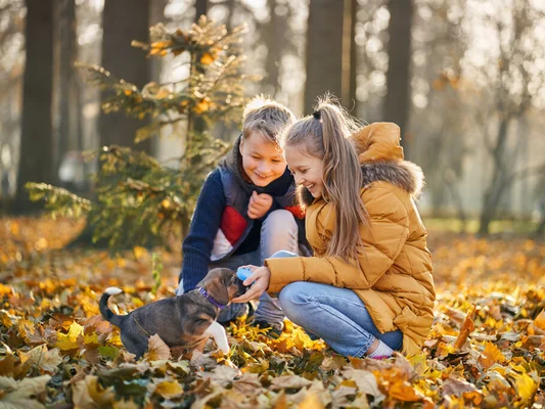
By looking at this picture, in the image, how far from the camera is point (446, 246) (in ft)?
47.3

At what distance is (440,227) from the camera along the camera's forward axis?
894 inches

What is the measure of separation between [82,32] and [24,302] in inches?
824

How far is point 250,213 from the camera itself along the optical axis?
4.17 meters

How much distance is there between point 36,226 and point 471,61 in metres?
16.4

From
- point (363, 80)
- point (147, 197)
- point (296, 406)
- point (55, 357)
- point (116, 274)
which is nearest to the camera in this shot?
point (296, 406)

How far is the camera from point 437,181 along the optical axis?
122ft

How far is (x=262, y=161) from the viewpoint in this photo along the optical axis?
395 cm

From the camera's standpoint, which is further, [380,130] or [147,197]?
[147,197]

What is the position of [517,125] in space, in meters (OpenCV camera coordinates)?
(15.18, -4.90, 38.27)

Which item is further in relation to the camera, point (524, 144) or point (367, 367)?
point (524, 144)

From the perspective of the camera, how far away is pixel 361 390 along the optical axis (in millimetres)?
2700

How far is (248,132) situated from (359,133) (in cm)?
80

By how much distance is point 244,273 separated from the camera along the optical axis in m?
3.38

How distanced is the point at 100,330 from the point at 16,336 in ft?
1.55

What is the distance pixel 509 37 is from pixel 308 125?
17294 millimetres

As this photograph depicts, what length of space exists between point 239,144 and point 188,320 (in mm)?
1401

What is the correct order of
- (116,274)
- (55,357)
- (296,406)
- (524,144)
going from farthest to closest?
(524,144) → (116,274) → (55,357) → (296,406)

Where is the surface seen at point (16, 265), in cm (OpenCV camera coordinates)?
(-311, 74, 758)

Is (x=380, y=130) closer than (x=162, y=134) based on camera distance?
Yes

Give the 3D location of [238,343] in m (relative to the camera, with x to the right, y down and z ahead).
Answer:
(-0.20, 0.82, 3.67)

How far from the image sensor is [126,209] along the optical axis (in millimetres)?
5688

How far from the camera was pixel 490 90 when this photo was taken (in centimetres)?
2755
